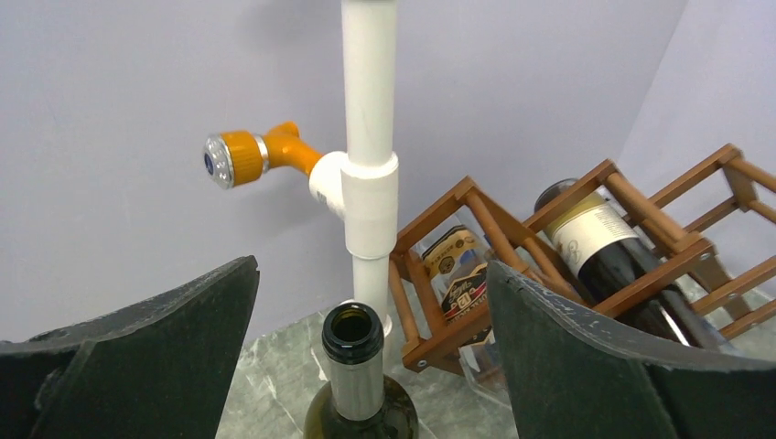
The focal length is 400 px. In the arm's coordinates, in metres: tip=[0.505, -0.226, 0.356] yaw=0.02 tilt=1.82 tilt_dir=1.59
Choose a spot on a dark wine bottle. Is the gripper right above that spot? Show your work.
Dark wine bottle: at (362, 407)
Where the gripper would land: (374, 353)
Gap right in the picture: about -0.007 m
Gap up in the picture: about -0.001 m
Picture right, in the arm's axes = (cos(yaw), sin(yaw)) = (cos(0.02), sin(0.02)) = (1.000, 0.020)
Picture up, in the arm's axes = (-sin(yaw), cos(yaw)) = (-0.020, 1.000)
Move = gap right * picture right + gap up * picture up = -0.007 * (1.000, 0.020) + (-0.001) * (-0.020, 1.000) = (-0.007, -0.001) m
Goal = tip + move = (0.505, -0.226) + (-0.007, -0.001) = (0.498, -0.227) m
Length of the move = sqrt((-0.007)^2 + (-0.001)^2) = 0.007 m
Lined up (within 0.02 m)? 0.007 < 0.02, so yes
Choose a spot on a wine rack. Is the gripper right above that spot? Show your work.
Wine rack: at (688, 251)
Where the gripper would land: (374, 353)
Gap right in the picture: about 0.246 m
Gap up in the picture: about 0.130 m
Picture right, in the arm's axes = (cos(yaw), sin(yaw)) = (cos(0.02), sin(0.02)) = (1.000, 0.020)
Picture up, in the arm's axes = (-sin(yaw), cos(yaw)) = (-0.020, 1.000)
Move = gap right * picture right + gap up * picture up = 0.246 * (1.000, 0.020) + 0.130 * (-0.020, 1.000) = (0.243, 0.135) m
Goal = tip + move = (0.505, -0.226) + (0.243, 0.135) = (0.748, -0.091) m
Length of the move = sqrt(0.243^2 + 0.135^2) = 0.278 m
Lined up (within 0.02 m)? 0.278 >= 0.02, so no
